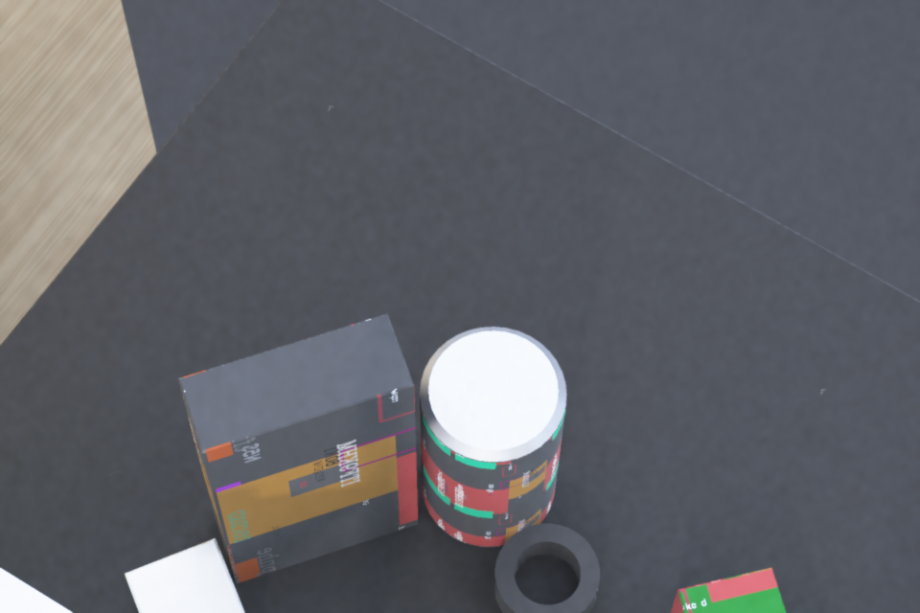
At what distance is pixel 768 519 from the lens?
43.45 inches

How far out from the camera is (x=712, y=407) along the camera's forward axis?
1129 millimetres

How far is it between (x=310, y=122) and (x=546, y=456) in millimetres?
277

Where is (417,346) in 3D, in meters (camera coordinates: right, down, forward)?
(-0.022, 0.020, 1.143)

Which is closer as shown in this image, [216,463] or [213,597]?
[216,463]

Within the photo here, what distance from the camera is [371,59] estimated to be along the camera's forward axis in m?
1.216

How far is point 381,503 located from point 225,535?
79mm

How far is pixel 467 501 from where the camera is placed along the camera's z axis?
1040mm

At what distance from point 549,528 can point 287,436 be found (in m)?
0.185

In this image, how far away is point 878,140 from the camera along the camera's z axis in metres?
2.100

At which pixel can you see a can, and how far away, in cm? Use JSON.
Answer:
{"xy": [491, 434], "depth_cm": 99.0}

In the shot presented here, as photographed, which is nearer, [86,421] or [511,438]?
[511,438]

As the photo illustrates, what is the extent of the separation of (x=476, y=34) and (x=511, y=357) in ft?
3.856

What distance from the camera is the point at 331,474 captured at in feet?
3.288

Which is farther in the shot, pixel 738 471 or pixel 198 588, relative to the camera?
pixel 738 471

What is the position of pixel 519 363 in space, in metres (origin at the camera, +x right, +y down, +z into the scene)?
(0.027, 0.026, 1.005)

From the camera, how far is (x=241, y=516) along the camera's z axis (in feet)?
3.315

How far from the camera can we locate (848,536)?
3.609ft
